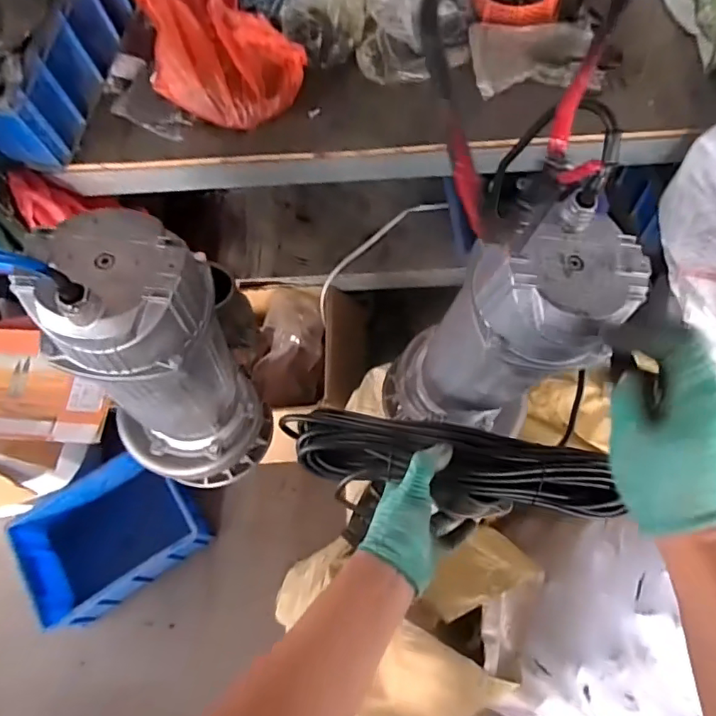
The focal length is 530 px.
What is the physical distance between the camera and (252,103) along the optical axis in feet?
2.961

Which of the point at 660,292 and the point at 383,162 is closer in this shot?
the point at 383,162

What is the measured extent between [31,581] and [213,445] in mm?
1032

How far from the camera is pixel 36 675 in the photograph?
137.9 cm

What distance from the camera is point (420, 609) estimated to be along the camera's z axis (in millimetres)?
888

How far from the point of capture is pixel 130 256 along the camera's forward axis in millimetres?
419

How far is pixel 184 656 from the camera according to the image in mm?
1390

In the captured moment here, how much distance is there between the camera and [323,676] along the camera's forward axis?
15.85 inches

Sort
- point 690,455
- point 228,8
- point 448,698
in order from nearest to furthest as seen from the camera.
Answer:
point 690,455
point 448,698
point 228,8

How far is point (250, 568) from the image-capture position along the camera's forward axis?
4.702 feet

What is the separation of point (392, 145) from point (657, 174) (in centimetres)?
59.9

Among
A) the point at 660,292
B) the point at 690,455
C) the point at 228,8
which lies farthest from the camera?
the point at 660,292

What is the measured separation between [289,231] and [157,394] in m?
0.899

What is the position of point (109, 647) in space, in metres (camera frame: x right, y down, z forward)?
(-0.629, 0.741, 1.370)

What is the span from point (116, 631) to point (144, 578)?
6.72 inches

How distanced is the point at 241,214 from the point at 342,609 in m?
1.107

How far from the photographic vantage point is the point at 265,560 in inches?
56.94

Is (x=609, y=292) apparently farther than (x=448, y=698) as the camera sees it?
No

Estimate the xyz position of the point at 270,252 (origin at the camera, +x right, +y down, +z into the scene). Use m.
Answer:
(-0.205, -0.250, 1.314)

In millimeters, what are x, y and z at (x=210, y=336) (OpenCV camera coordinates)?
(-131, -19, 490)

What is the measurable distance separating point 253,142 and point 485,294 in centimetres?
66.5

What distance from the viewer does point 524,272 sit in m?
0.390
